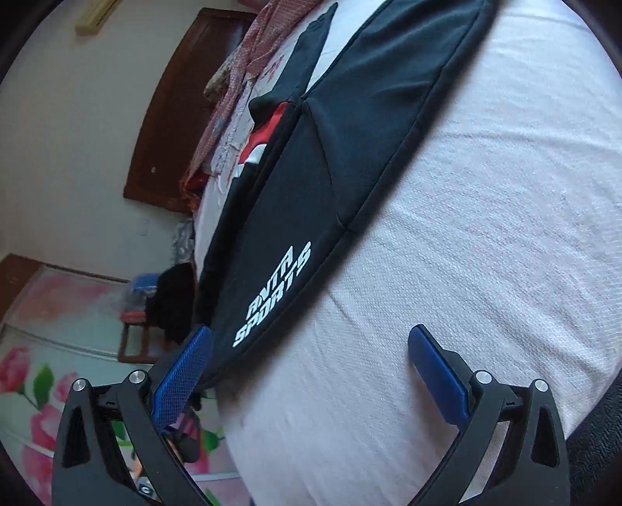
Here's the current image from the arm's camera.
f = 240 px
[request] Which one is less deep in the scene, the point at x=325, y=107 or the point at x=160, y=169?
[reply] the point at x=325, y=107
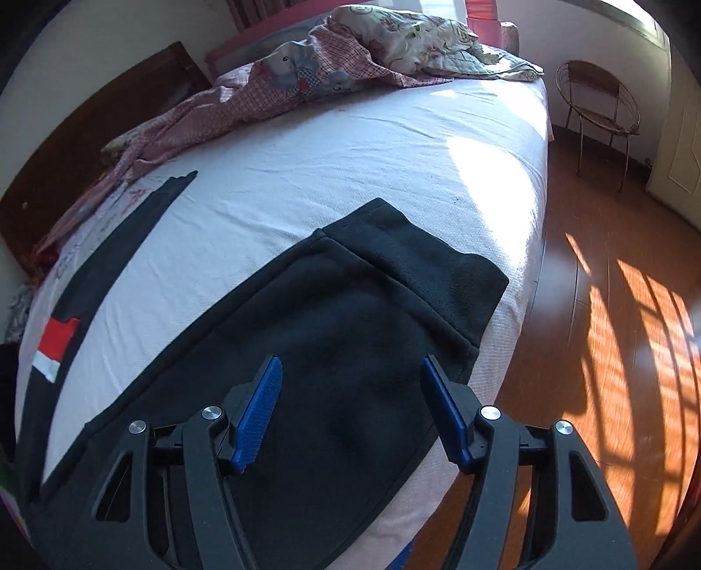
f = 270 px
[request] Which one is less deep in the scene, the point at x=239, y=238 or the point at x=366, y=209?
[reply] the point at x=366, y=209
